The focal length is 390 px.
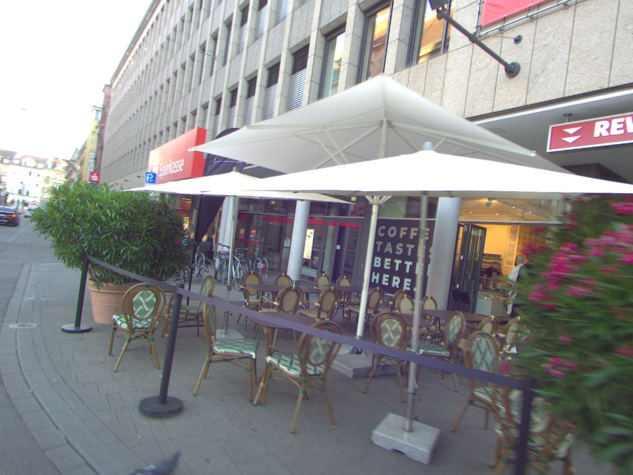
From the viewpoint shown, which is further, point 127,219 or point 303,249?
point 303,249

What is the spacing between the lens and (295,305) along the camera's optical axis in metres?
5.57

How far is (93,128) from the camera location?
6527 cm

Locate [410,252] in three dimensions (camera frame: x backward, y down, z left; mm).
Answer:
(-11855, 435, -2827)

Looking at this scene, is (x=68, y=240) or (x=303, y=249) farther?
(x=303, y=249)

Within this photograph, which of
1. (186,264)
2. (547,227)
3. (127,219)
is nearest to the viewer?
(547,227)

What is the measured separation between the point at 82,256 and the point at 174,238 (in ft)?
3.95

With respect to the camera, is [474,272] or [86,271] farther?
[474,272]

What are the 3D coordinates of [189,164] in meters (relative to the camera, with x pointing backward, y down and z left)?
(-16.11, -2.90, 5.25)

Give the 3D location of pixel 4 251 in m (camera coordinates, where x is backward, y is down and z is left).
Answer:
(-13.16, 0.48, 10.60)

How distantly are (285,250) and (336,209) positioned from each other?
3166mm

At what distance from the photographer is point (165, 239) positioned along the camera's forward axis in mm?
5495

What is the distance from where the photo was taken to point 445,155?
2850 millimetres

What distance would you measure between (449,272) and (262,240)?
1294 cm

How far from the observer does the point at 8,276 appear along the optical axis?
8669 mm

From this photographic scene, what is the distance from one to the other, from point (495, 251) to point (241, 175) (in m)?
11.8

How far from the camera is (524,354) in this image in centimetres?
717

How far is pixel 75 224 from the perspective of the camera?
18.3 ft

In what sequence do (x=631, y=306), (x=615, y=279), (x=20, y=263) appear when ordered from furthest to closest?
(x=20, y=263) > (x=615, y=279) > (x=631, y=306)

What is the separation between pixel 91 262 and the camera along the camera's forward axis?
5208 millimetres

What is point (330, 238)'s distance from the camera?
18.5 meters

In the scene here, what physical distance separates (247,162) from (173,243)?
1.68 metres

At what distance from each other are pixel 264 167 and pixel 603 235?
5.26 meters
